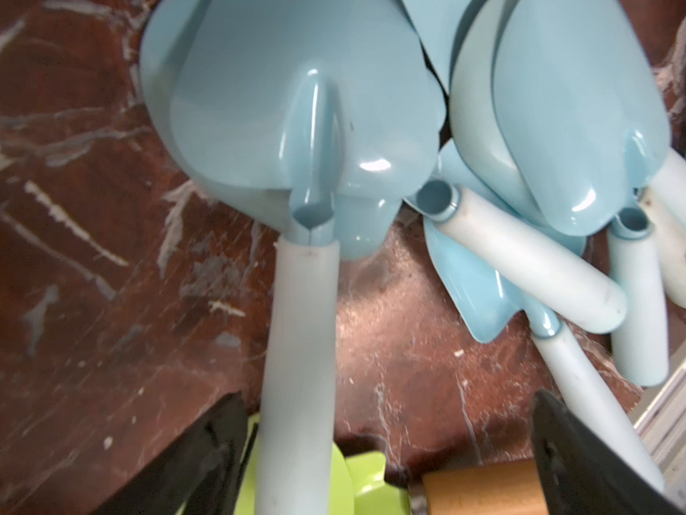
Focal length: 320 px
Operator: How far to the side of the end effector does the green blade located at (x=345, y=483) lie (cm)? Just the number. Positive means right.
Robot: -1.8
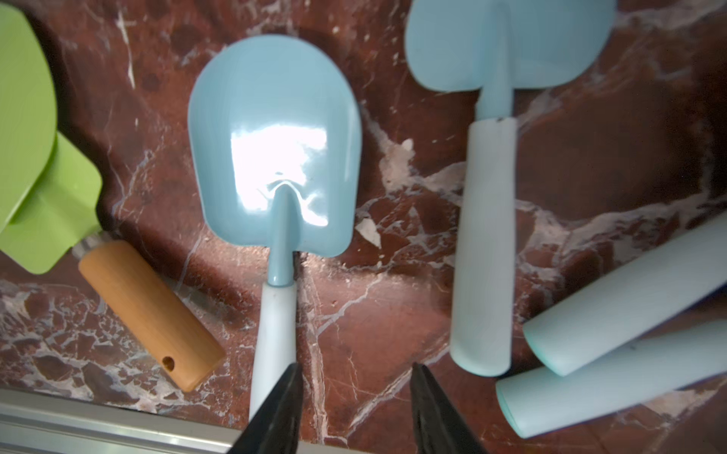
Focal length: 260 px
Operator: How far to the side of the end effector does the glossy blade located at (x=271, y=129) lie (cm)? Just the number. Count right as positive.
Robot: -3.8
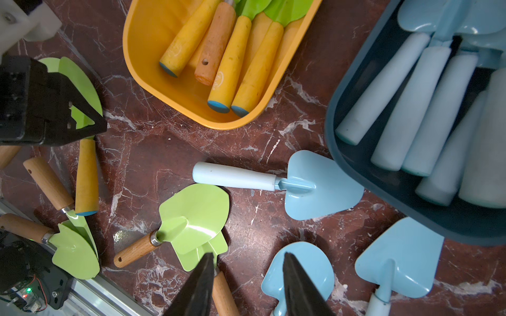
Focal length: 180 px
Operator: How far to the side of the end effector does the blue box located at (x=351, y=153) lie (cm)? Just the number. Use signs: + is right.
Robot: +11.4
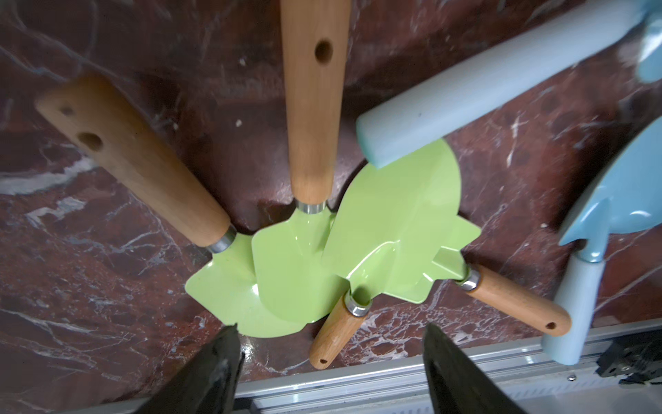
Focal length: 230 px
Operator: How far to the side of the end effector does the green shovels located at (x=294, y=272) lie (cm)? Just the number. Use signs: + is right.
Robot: -2.4
